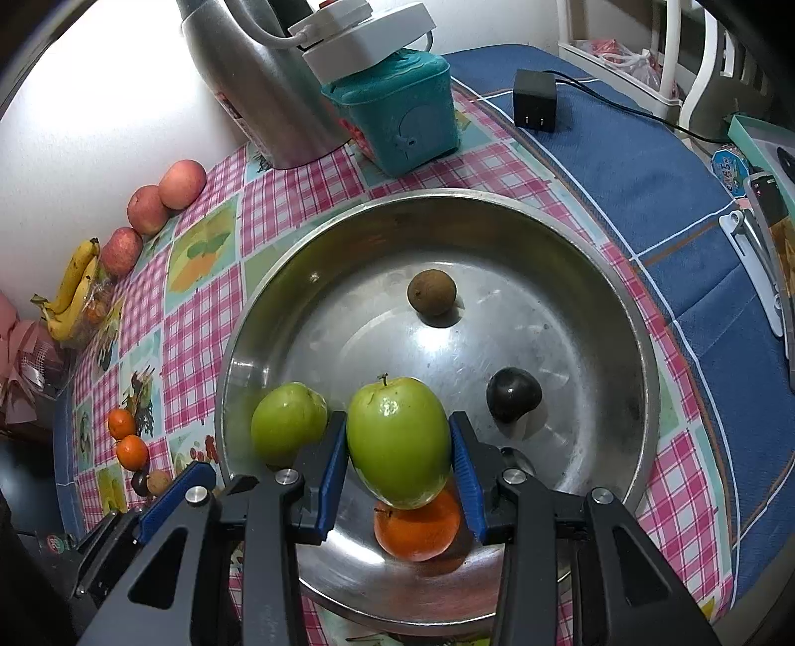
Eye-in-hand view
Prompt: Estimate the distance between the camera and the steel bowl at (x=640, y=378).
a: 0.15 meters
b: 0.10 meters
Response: b: 0.10 meters

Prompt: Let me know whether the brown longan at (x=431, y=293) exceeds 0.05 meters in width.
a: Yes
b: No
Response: b: No

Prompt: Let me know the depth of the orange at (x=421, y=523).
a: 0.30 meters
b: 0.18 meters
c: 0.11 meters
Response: c: 0.11 meters

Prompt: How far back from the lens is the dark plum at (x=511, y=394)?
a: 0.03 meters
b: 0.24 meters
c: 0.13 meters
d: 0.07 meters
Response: c: 0.13 meters

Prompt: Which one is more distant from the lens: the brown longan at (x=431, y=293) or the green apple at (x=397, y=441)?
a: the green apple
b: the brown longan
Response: b: the brown longan

